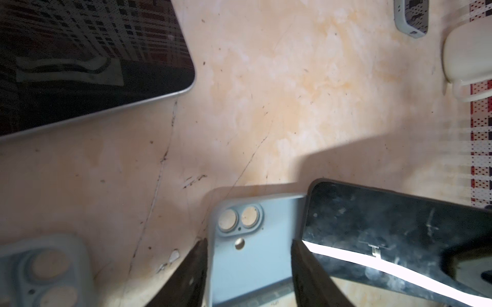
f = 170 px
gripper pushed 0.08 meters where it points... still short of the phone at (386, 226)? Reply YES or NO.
NO
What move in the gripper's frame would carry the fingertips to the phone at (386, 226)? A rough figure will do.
Right 11 centimeters, then down 2 centimeters, then forward 3 centimeters
